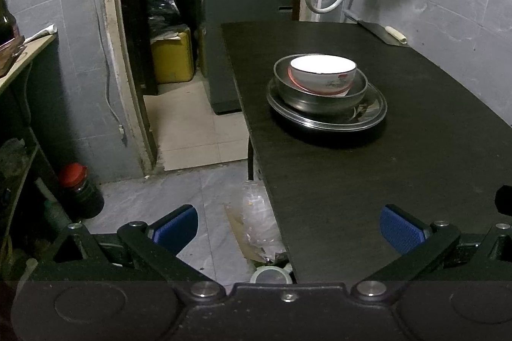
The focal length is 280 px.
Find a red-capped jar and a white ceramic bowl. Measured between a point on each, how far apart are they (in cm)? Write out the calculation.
Red-capped jar: at (84, 193), depth ≈ 94.1 cm
White ceramic bowl: at (318, 73), depth ≈ 33.2 cm
Difference across the image ≈ 94.1 cm
Depth difference = 94.1 − 33.2 = 60.9 cm
Total distance = √(difference across the image² + depth difference²) = √(94.1² + 60.9²) = 112.1 cm
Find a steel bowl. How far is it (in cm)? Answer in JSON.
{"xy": [307, 102], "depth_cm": 33.9}
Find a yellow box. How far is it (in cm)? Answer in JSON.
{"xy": [173, 55], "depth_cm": 170.4}
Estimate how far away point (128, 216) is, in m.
1.047
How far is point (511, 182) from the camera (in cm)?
31.7
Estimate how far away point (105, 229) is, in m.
0.974
